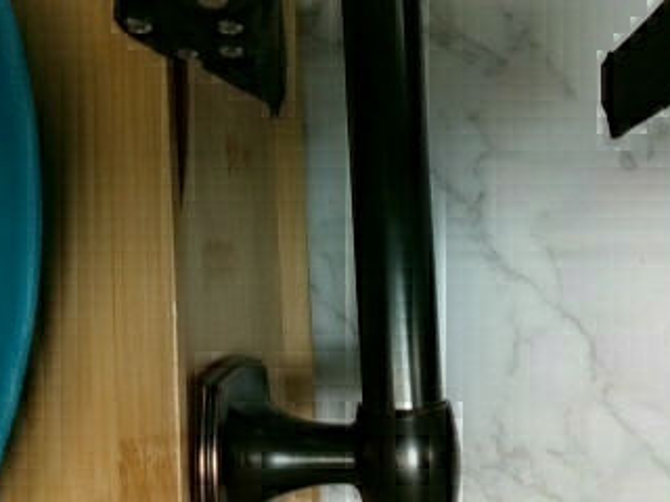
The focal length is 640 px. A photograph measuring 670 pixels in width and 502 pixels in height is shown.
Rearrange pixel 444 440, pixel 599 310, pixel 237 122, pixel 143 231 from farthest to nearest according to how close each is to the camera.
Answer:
pixel 599 310 → pixel 237 122 → pixel 444 440 → pixel 143 231

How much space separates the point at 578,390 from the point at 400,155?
0.424 feet

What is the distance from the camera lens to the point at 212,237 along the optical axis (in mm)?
180

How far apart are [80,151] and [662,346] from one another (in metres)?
0.21

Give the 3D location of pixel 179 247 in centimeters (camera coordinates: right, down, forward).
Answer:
(-3.5, -0.1, 14.6)

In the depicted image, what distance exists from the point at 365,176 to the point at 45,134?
79mm

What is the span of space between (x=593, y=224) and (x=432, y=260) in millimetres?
101

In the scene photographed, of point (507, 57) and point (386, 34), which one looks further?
point (507, 57)

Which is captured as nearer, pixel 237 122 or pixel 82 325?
pixel 82 325

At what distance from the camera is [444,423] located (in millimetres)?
169

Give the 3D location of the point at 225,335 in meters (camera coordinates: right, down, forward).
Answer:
(-0.031, 0.024, 0.183)

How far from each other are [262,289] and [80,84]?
0.10 metres

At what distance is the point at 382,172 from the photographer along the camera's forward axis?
172 mm

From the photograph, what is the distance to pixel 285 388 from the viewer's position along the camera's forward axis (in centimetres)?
23.3

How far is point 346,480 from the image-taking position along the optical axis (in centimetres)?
17.2

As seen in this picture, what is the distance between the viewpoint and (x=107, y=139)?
0.468 feet

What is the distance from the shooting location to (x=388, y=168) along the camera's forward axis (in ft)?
0.56

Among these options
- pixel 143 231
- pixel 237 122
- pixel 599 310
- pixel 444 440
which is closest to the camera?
pixel 143 231

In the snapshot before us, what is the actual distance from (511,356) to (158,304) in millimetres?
156

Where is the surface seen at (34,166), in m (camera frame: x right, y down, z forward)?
(-0.057, -0.016, 0.122)

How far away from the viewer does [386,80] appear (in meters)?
0.17

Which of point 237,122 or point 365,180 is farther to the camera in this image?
point 237,122

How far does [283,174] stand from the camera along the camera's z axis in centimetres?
24.8
